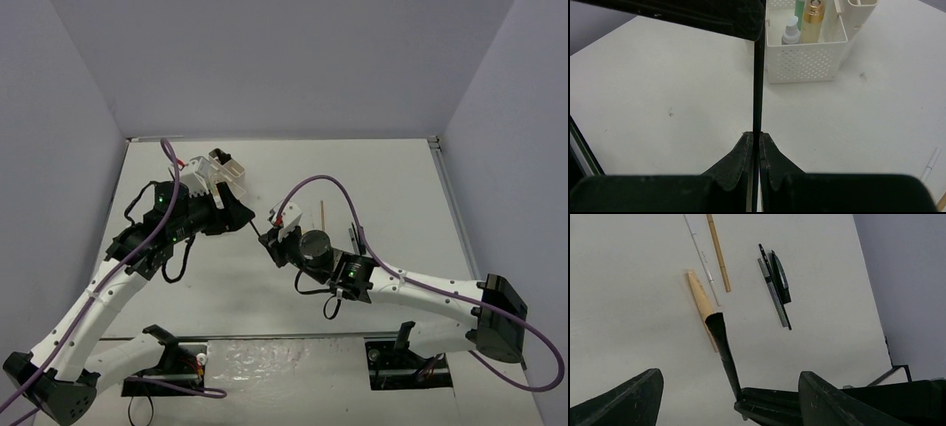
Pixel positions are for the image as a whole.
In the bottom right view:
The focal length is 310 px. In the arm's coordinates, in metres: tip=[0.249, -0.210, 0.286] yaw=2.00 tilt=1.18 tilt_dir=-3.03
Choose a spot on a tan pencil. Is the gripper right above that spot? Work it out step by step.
Tan pencil: at (700, 298)
Spot straight below the gripper: (600, 389)
Gap right in the image: about 0.119 m
Gap up in the image: about 0.131 m
Image right, in the arm's axes = (cos(yaw), sin(yaw)) = (cos(2.00), sin(2.00)) = (-0.416, 0.909)
Image up, in the arm's axes = (-sin(yaw), cos(yaw)) = (-0.909, -0.416)
Move = gap right * image right + gap up * image up = 0.119 * (-0.416, 0.909) + 0.131 * (-0.909, -0.416) = (-0.169, 0.054) m
Target = tip + move = (0.249, -0.210) + (-0.169, 0.054) = (0.080, -0.156) m
Distance to move = sqrt((-0.169)^2 + 0.054^2) = 0.177 m
Lined up (within 0.02 m)? 0.177 >= 0.02, so no
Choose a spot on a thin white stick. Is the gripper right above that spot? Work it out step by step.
Thin white stick: at (696, 246)
Spot straight below the gripper: (600, 389)
Gap right in the image: about 0.115 m
Gap up in the image: about 0.215 m
Image right, in the arm's axes = (cos(yaw), sin(yaw)) = (cos(2.00), sin(2.00)) = (-0.416, 0.909)
Image up, in the arm's axes = (-sin(yaw), cos(yaw)) = (-0.909, -0.416)
Move = gap right * image right + gap up * image up = 0.115 * (-0.416, 0.909) + 0.215 * (-0.909, -0.416) = (-0.243, 0.015) m
Target = tip + move = (0.249, -0.210) + (-0.243, 0.015) = (0.006, -0.195) m
Distance to move = sqrt((-0.243)^2 + 0.015^2) = 0.243 m
Lined up (within 0.02 m)? 0.243 >= 0.02, so no
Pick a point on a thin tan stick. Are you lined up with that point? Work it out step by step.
Thin tan stick: at (716, 244)
Spot straight below the gripper: (600, 389)
Gap right in the image: about 0.147 m
Gap up in the image: about 0.227 m
Image right, in the arm's axes = (cos(yaw), sin(yaw)) = (cos(2.00), sin(2.00)) = (-0.416, 0.909)
Image up, in the arm's axes = (-sin(yaw), cos(yaw)) = (-0.909, -0.416)
Move = gap right * image right + gap up * image up = 0.147 * (-0.416, 0.909) + 0.227 * (-0.909, -0.416) = (-0.267, 0.039) m
Target = tip + move = (0.249, -0.210) + (-0.267, 0.039) = (-0.018, -0.171) m
Distance to move = sqrt((-0.267)^2 + 0.039^2) = 0.270 m
Lined up (within 0.02 m)? 0.270 >= 0.02, so no
